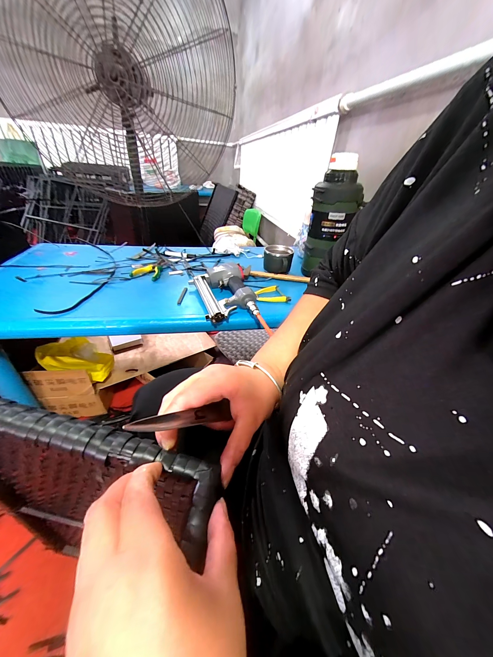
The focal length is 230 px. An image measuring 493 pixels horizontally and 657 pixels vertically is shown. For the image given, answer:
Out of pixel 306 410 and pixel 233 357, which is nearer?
pixel 306 410

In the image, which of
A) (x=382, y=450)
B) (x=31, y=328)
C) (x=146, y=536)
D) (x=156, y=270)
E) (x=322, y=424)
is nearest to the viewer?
(x=146, y=536)

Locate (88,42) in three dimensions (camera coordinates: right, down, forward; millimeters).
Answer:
(-508, -918, 740)

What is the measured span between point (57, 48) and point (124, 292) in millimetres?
859

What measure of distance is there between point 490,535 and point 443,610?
0.116 feet

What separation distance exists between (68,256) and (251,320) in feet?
2.535

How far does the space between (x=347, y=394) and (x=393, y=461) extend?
0.043m

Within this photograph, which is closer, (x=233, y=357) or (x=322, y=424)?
(x=322, y=424)

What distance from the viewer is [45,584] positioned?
536 mm

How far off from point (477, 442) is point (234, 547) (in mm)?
148

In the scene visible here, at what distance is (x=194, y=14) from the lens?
35.47 inches

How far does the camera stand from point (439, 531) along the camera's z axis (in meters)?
0.105

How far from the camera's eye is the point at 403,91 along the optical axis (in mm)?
642

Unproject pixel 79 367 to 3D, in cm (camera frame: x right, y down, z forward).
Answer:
(-56.9, 13.2, 78.5)

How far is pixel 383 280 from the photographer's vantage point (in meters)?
0.175

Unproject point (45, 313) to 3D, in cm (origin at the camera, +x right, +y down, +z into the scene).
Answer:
(-47.3, -3.5, 54.2)

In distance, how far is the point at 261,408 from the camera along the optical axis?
0.228 m

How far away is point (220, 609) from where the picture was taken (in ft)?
0.347

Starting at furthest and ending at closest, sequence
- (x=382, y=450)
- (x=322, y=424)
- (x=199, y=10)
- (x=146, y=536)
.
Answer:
(x=199, y=10) → (x=322, y=424) → (x=382, y=450) → (x=146, y=536)

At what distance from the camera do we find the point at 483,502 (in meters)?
0.098

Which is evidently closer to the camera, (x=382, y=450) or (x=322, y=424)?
(x=382, y=450)

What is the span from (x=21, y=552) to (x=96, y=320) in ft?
2.018

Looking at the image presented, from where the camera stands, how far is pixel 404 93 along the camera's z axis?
0.646 m
